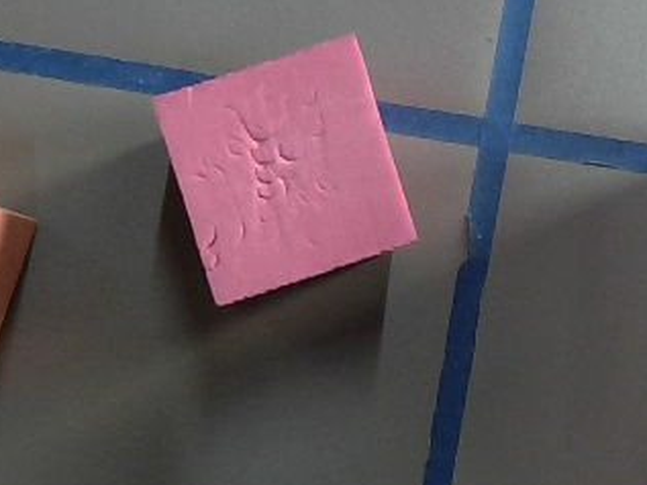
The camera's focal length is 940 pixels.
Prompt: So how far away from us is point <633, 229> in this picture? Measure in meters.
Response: 0.328 m

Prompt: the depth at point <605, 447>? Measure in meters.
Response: 0.323 m

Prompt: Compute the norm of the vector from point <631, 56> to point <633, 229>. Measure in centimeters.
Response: 5.9 cm

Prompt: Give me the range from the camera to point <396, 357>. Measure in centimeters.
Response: 32.2 cm

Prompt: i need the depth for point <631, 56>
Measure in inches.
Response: 13.0 in

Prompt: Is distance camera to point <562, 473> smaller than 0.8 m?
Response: yes

